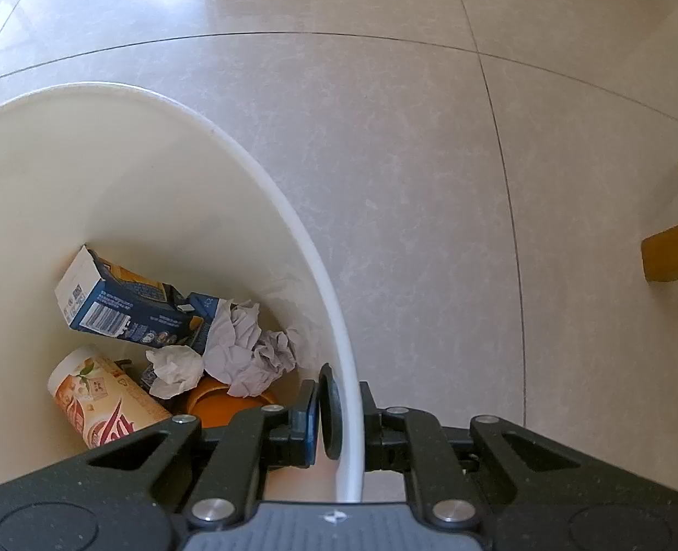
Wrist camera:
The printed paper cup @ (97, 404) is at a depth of 9 inches.
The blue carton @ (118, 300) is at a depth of 9 inches.
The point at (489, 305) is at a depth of 15 inches.
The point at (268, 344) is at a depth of 11 inches.
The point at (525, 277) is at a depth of 16 inches.
